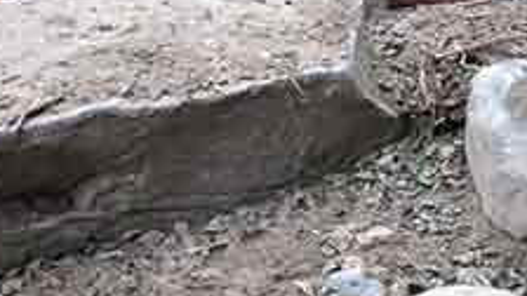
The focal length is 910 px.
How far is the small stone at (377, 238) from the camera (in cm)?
233.0
